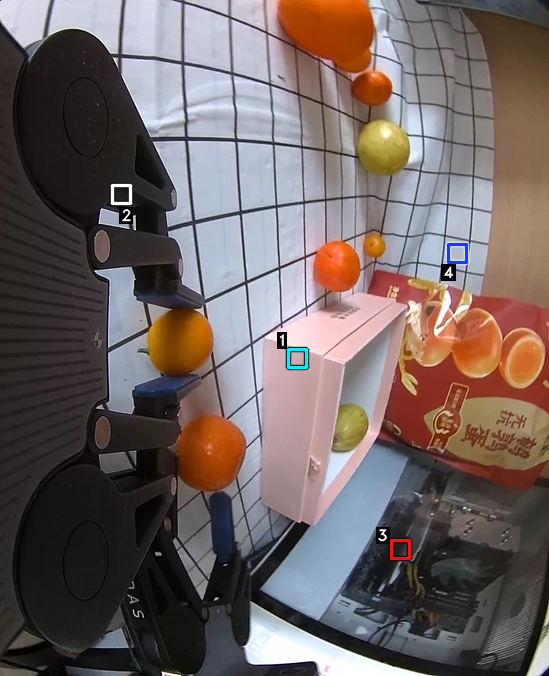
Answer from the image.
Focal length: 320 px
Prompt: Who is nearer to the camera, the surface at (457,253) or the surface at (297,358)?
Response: The surface at (297,358).

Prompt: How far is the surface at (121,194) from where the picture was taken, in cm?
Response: 6.8 cm.

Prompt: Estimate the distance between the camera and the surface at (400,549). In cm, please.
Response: 36.4 cm.

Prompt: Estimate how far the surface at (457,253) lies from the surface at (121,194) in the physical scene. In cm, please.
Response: 46.1 cm.

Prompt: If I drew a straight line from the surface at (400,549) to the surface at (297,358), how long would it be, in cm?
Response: 37.1 cm.

